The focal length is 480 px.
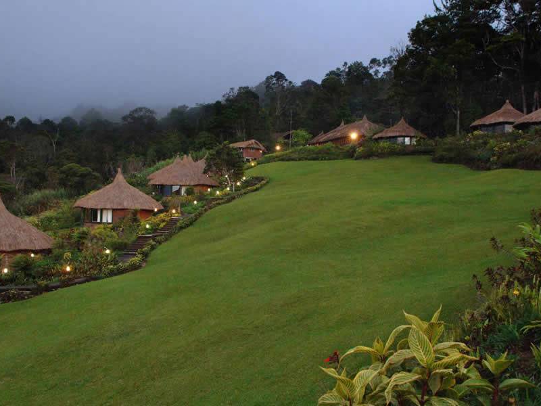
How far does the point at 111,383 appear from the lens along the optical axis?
25.6ft

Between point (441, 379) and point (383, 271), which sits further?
point (383, 271)

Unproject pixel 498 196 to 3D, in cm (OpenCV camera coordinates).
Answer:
(861, -24, 1856)

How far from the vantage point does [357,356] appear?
22.5 feet

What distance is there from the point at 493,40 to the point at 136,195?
34.3 metres

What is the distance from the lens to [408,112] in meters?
50.6

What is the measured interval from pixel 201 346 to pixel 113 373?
5.11 feet

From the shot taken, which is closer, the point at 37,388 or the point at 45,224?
the point at 37,388

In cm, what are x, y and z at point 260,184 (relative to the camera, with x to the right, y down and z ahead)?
(-74, -129, 3331)

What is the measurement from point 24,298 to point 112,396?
982 cm

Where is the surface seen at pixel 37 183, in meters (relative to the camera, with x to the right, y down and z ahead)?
(-28.53, -2.44, 57.86)

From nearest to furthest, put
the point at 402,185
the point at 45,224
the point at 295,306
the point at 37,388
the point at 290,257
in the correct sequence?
the point at 37,388 < the point at 295,306 < the point at 290,257 < the point at 402,185 < the point at 45,224

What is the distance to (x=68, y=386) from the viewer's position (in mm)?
7969

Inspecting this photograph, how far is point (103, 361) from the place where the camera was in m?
8.74

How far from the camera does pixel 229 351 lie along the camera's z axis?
26.7 ft

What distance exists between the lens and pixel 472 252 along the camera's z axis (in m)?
11.8

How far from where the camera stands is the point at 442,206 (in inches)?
711

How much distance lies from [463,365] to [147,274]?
13330 millimetres

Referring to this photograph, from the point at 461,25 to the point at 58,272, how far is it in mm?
41691

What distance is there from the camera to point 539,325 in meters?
4.59

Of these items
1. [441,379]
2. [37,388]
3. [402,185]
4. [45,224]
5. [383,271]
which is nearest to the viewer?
[441,379]

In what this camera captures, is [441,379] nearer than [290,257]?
Yes

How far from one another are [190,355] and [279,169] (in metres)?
33.0
